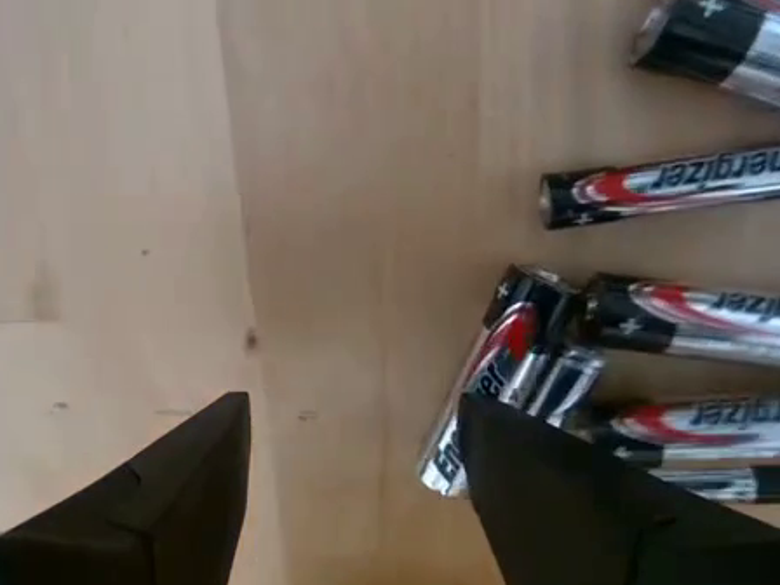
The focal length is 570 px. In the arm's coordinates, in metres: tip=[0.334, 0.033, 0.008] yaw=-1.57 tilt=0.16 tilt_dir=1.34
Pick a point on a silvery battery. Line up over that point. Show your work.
Silvery battery: pixel (497, 371)
Spot straight below the gripper: (374, 385)
Offset right in the image ≈ 0.025 m
Offset up in the image ≈ 0.008 m
Image right, in the arm's axes = (cos(yaw), sin(yaw)) = (cos(-1.57), sin(-1.57)) = (0.001, -1.000)
Image up, in the arm's axes = (-sin(yaw), cos(yaw)) = (1.000, 0.001)
Move = offset right × image right + offset up × image up = 0.025 × (0.001, -1.000) + 0.008 × (1.000, 0.001) = (0.008, -0.025) m
Goal = tip + move = (0.334, 0.033) + (0.008, -0.025) = (0.342, 0.008) m
Distance to move = √(0.008² + (-0.025)²) = 0.026 m
Lined up to begin with (within 0.02 m)? 0.026 ≥ 0.02, so no
